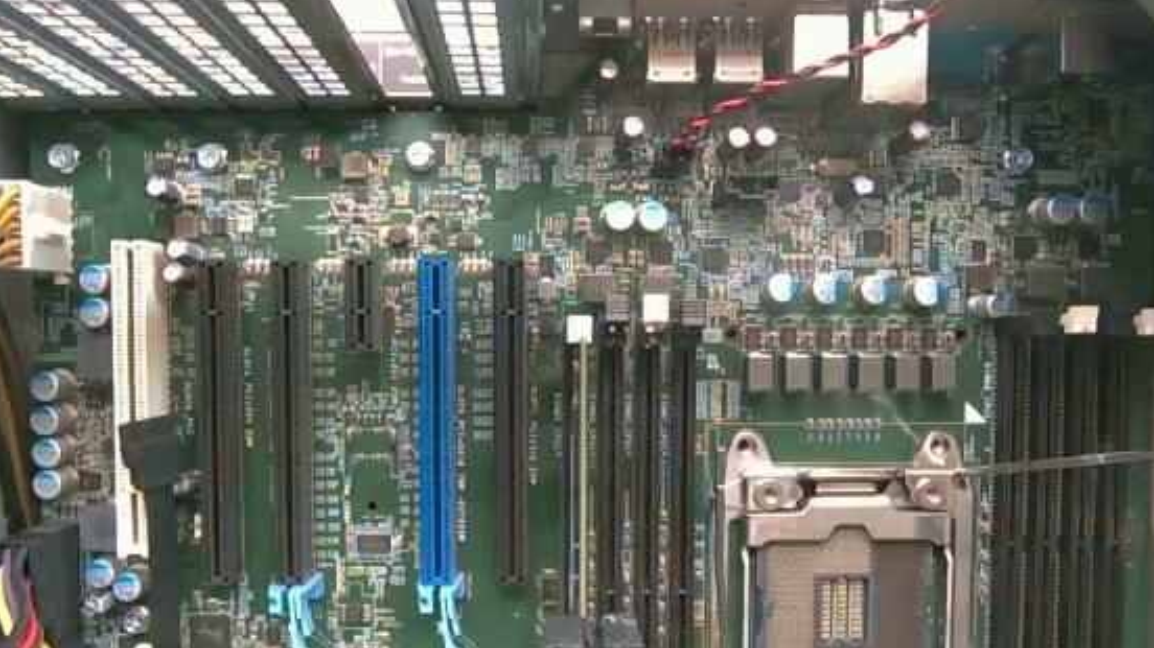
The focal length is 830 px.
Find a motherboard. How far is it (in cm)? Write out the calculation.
Pixel: (506, 373)
Edges: (49, 472), (1131, 428)
Size in pixels = sqrt((1131 - 49)^2 + (472 - 428)^2) = 1083 px
Real size: about 30.9 cm
Depth = focal length * real size / size in pixels = 830 * 30.9 / 1083 = 23.7 cm
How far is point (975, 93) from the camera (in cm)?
23.5
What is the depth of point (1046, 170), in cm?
23.7
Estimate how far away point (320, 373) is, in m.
0.235
